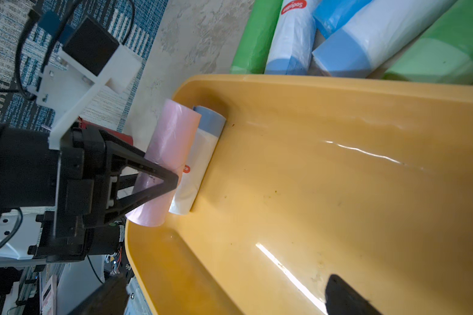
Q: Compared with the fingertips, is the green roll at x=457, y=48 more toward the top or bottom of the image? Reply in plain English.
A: The green roll at x=457, y=48 is nearer the top of the image than the fingertips.
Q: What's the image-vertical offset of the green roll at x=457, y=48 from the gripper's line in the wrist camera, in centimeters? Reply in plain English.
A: Looks like 9.5 centimeters up.
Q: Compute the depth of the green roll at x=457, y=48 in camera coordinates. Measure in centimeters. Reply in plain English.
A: It's 12.7 centimeters away.
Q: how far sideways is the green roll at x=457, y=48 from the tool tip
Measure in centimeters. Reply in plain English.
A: It's 14.4 centimeters to the right.
